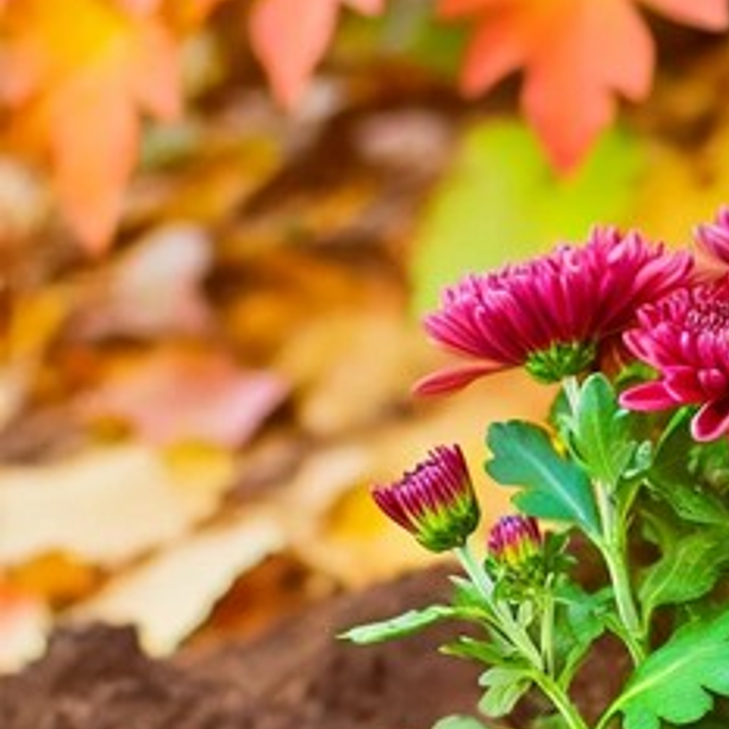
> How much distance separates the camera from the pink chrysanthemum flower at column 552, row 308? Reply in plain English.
The camera sees the pink chrysanthemum flower at column 552, row 308 at a depth of 0.775 m.
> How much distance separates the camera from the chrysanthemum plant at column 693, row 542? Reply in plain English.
The camera sees the chrysanthemum plant at column 693, row 542 at a depth of 0.814 m.
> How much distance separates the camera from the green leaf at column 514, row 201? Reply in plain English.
The camera sees the green leaf at column 514, row 201 at a depth of 1.284 m.
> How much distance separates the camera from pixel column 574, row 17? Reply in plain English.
The camera sees pixel column 574, row 17 at a depth of 1.132 m.
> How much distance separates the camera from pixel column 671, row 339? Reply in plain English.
The camera sees pixel column 671, row 339 at a depth of 0.744 m.
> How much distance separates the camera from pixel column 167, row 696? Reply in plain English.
The camera sees pixel column 167, row 696 at a depth of 1.029 m.
